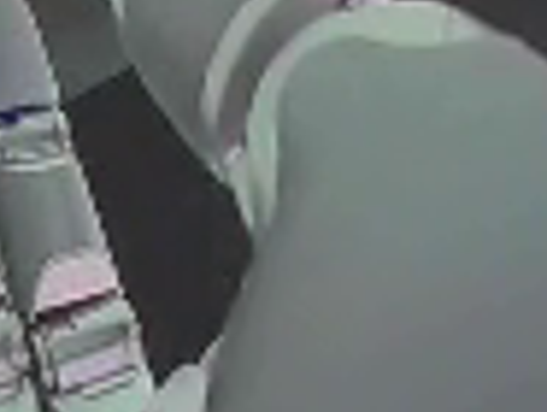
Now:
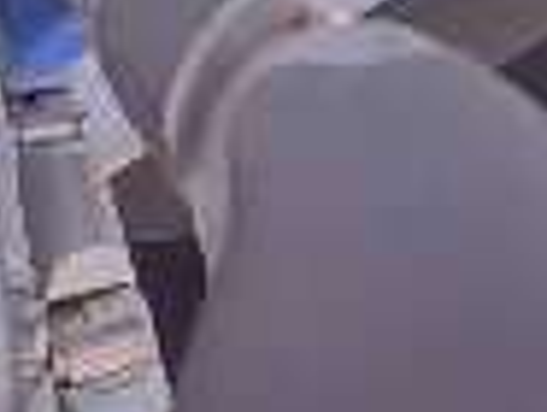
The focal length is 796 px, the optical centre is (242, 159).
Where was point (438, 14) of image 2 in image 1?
out of view
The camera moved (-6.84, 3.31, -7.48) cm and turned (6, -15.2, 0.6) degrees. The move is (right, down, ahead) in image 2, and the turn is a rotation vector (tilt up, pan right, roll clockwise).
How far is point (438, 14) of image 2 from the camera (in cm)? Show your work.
Same point in image 1: out of view, so can't triangulate
Estimated depth ≈ 46.0 cm
